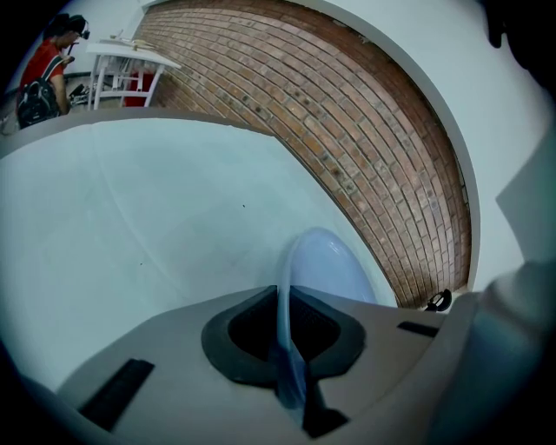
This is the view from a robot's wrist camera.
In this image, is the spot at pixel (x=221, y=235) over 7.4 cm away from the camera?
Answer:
Yes.
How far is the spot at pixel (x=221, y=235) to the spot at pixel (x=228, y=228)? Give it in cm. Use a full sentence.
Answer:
Between the spot at pixel (x=221, y=235) and the spot at pixel (x=228, y=228), the distance is 1.1 cm.
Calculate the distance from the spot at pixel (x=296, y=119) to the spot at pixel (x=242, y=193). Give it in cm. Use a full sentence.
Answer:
From the spot at pixel (x=296, y=119) to the spot at pixel (x=242, y=193) it is 57.0 cm.
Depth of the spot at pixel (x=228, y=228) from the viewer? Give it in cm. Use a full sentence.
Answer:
The distance from the camera to the spot at pixel (x=228, y=228) comes out to 13.2 cm.
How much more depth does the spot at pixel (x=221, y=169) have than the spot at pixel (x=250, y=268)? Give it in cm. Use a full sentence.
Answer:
The extra depth of the spot at pixel (x=221, y=169) over the spot at pixel (x=250, y=268) is 3.3 cm.
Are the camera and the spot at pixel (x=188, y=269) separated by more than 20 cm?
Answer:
No.
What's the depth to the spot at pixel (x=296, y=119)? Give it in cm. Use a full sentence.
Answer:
Judging by eye, the spot at pixel (x=296, y=119) is 51.1 cm from the camera.
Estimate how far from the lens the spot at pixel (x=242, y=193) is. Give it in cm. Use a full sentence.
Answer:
The spot at pixel (x=242, y=193) appears at a camera distance of 16.5 cm.
